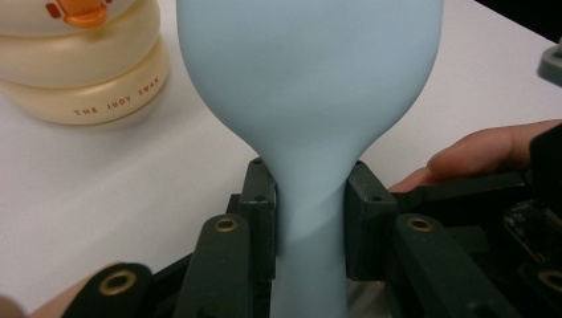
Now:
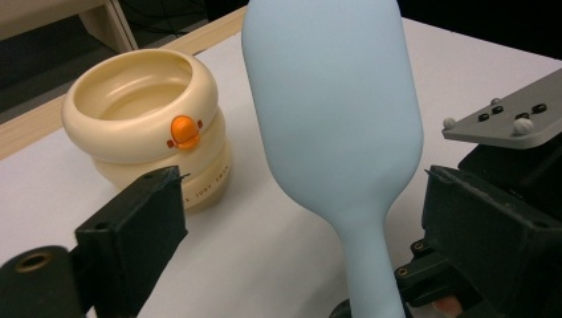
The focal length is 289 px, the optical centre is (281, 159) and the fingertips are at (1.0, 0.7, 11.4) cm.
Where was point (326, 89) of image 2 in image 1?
out of view
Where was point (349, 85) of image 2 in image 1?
out of view
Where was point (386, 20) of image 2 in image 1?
out of view
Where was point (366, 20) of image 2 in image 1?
out of view
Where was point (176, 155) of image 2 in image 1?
[74, 38]
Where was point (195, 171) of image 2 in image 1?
[106, 70]
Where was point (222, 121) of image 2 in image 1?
[153, 10]
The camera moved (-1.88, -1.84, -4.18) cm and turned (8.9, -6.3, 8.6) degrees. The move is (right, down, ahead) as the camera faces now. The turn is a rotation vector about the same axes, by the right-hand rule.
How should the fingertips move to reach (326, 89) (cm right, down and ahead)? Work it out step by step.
Match in image 1: out of view, so can't triangulate
Depth by eye: about 12.3 cm
Right of the camera = (x - centre x) * depth / focal length = (326 - 281) * 12.3 / 289 = 1.9 cm
Down from the camera = (y - centre y) * depth / focal length = (89 - 159) * 12.3 / 289 = -3.0 cm
From the fingertips = (right, down, depth) - fingertips = (1.9, -3.0, 12.3) - (1.0, 0.7, 11.4) = (0.9, -3.7, 0.9) cm
If I closed now, would that point be between the fingertips? no
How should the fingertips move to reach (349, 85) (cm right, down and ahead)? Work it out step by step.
Match in image 1: out of view, so can't triangulate
Depth by eye: about 12.2 cm
Right of the camera = (x - centre x) * depth / focal length = (349 - 281) * 12.2 / 289 = 2.9 cm
Down from the camera = (y - centre y) * depth / focal length = (85 - 159) * 12.2 / 289 = -3.1 cm
From the fingertips = (right, down, depth) - fingertips = (2.9, -3.1, 12.2) - (1.0, 0.7, 11.4) = (1.9, -3.8, 0.8) cm
If I closed now, would that point be between the fingertips? no
